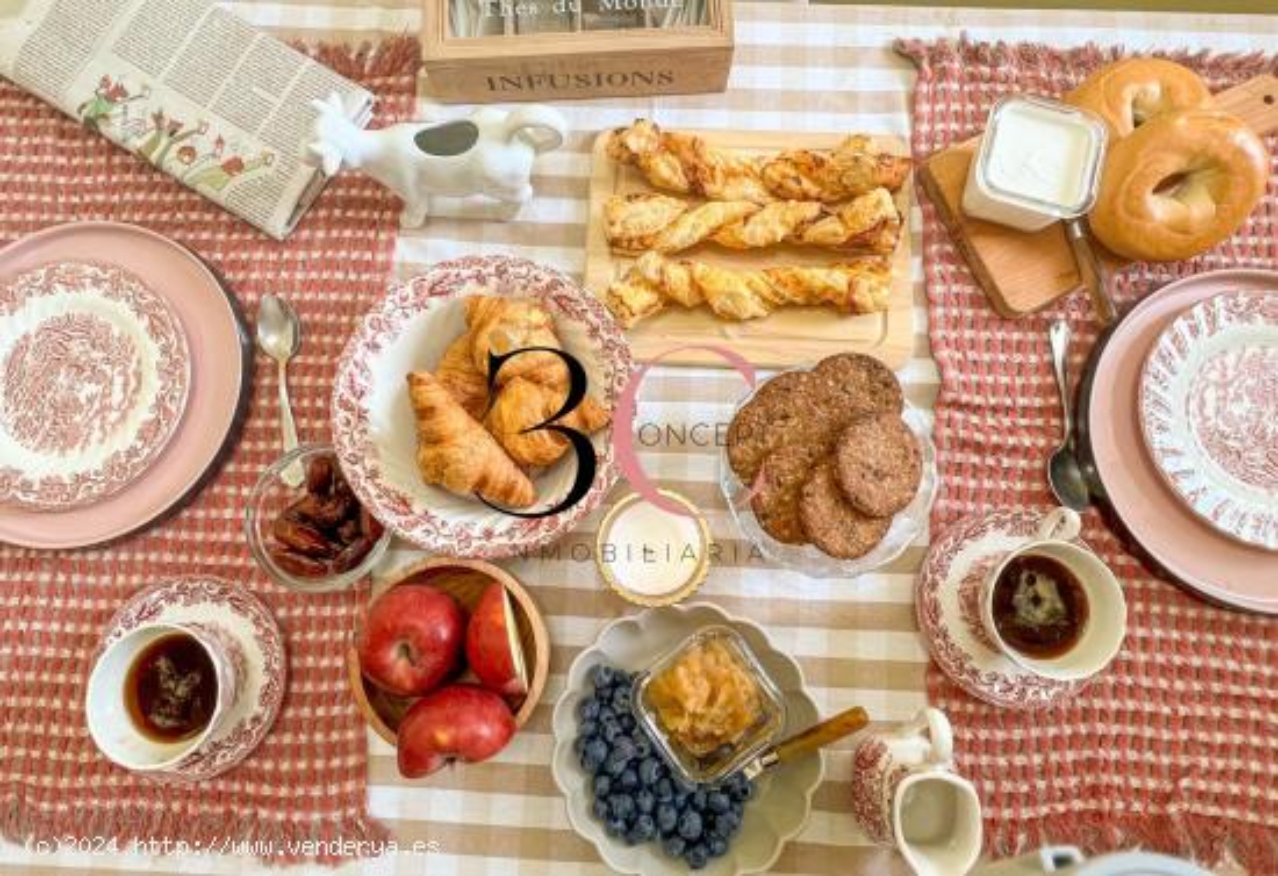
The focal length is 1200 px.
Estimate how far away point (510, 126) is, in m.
0.882
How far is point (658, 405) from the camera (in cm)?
95.2
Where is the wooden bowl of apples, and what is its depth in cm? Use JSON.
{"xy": [449, 663], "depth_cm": 85.8}
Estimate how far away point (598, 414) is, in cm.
87.2
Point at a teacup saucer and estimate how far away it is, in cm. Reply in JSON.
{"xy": [252, 644], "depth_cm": 91.2}
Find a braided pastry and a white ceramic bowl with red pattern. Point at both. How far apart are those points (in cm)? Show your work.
Braided pastry: at (756, 173), depth ≈ 97.4 cm
White ceramic bowl with red pattern: at (424, 347), depth ≈ 91.2 cm
Difference in the image plane ≈ 29.6 cm
Depth difference = 97.4 - 91.2 = 6.2 cm
Distance = sqrt(difference in the image plane^2 + depth difference^2) = sqrt(29.6^2 + 6.2^2) = 30.2 cm
